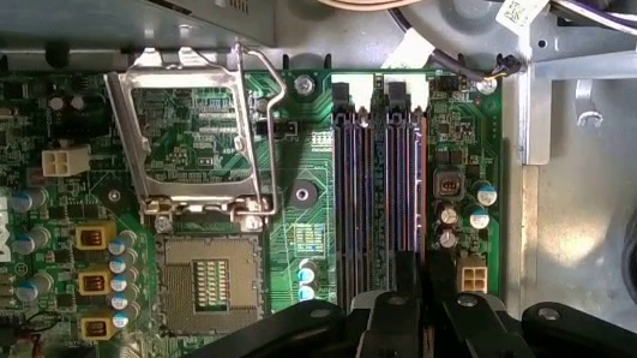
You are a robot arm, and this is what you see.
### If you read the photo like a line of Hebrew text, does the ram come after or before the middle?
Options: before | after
before

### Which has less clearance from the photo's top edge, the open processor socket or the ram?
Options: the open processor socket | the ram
the ram

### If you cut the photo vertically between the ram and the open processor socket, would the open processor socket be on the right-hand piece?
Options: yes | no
no

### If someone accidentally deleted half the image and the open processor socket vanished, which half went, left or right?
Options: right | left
left

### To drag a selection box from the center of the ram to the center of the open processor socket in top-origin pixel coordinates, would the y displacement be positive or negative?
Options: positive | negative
positive

